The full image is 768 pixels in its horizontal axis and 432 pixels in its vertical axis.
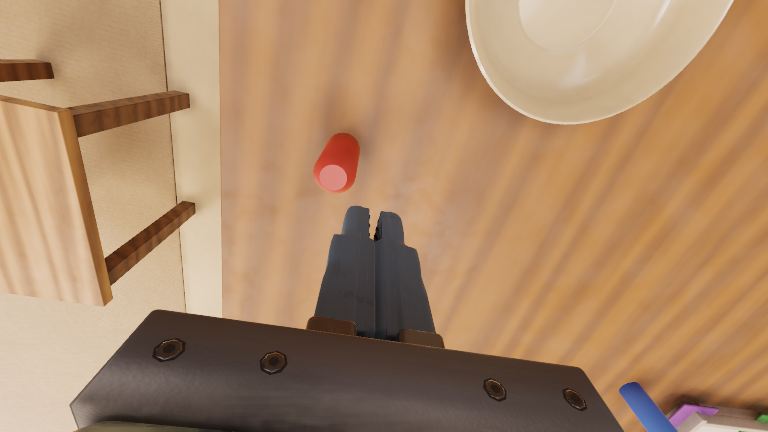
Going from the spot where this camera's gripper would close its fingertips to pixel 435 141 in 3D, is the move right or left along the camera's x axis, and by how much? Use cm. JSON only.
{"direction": "right", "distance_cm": 5.6}

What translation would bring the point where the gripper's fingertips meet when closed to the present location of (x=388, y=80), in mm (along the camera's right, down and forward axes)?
(11, -126, 113)

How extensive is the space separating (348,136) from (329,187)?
7.2 cm

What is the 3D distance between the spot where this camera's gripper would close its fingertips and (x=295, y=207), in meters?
0.188

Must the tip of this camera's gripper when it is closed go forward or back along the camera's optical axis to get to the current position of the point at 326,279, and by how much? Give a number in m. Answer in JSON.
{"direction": "back", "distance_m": 0.060}

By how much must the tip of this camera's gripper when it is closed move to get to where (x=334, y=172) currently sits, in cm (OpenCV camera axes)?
(-2.8, -4.0, 6.9)

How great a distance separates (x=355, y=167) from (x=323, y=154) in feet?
0.084

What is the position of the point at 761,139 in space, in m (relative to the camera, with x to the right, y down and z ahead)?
(0.366, -0.074, 0.298)

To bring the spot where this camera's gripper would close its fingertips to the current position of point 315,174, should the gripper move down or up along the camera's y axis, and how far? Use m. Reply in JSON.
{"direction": "up", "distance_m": 0.039}

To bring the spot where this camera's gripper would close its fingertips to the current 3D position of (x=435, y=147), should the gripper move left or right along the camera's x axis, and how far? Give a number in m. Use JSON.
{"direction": "right", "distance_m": 0.057}

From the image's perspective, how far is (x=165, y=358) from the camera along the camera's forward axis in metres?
0.052

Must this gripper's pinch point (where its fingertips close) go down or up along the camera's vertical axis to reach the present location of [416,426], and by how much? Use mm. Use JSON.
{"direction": "down", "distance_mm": 27}

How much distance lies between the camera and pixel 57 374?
1509 millimetres

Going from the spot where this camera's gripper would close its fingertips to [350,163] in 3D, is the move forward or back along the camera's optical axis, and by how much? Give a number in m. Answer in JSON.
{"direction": "forward", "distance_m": 0.073}

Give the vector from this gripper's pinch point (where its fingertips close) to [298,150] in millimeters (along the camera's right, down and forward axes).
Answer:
(-74, -71, 139)

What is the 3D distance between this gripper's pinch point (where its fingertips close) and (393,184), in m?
0.163

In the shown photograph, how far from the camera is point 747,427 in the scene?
0.465 m

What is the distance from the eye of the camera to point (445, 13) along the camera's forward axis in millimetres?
245

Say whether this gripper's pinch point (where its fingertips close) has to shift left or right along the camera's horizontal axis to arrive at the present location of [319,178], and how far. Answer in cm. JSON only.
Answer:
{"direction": "left", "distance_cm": 4.0}

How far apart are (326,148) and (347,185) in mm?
38
